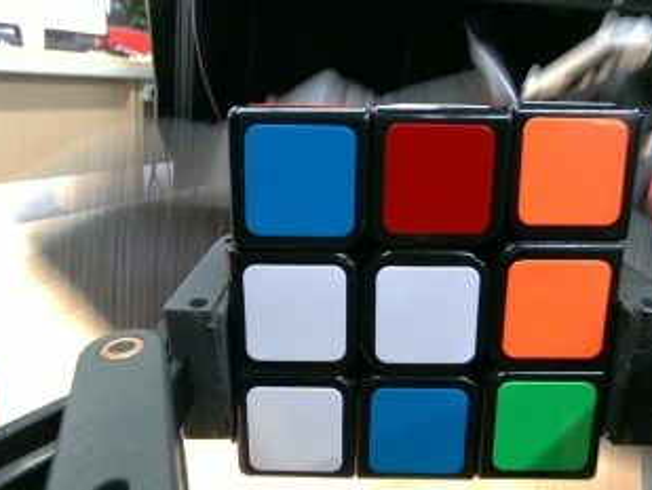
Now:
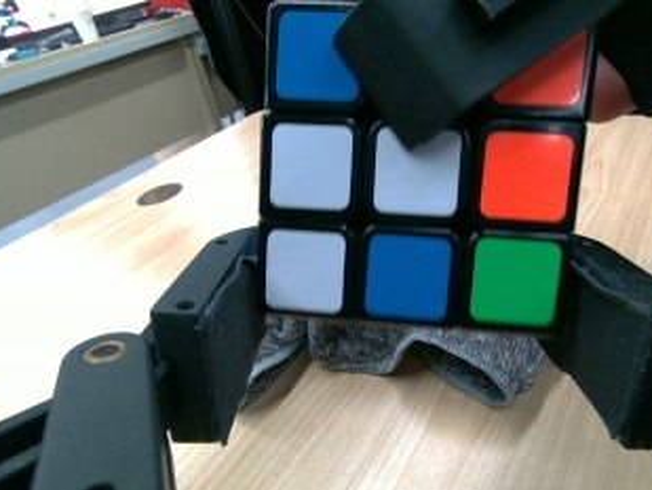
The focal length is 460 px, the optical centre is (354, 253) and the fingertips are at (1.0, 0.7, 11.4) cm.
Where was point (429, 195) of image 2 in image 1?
[441, 340]
